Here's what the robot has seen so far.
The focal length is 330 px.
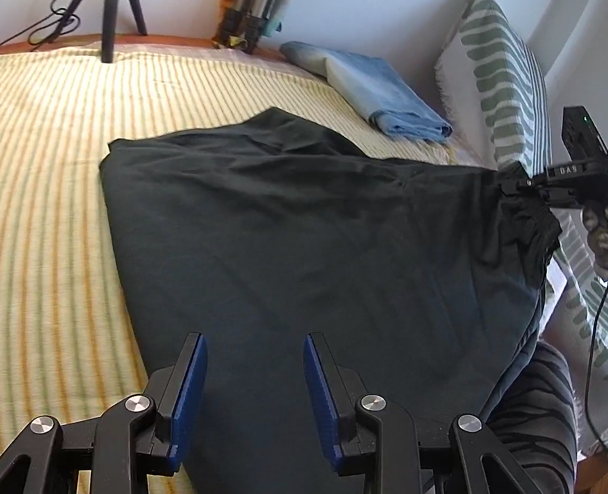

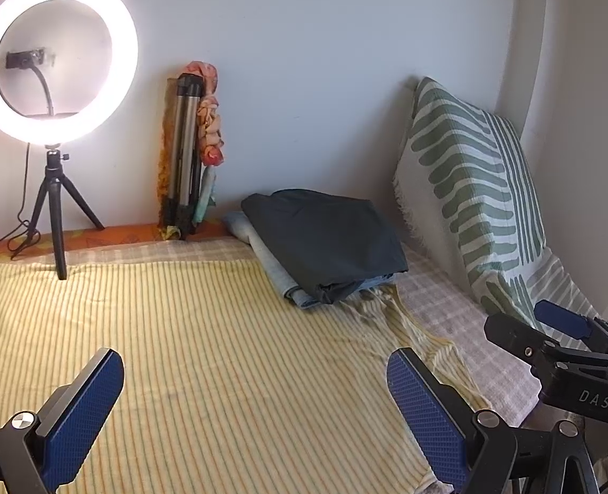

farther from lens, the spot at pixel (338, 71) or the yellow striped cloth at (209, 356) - the spot at pixel (338, 71)
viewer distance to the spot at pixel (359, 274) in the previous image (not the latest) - 212mm
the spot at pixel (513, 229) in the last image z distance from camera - 818mm
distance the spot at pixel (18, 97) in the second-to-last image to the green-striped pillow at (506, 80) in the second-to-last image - 930mm
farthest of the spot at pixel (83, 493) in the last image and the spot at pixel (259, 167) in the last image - the spot at pixel (259, 167) in the last image
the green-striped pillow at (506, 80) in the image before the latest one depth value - 618mm
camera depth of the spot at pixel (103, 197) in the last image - 529mm
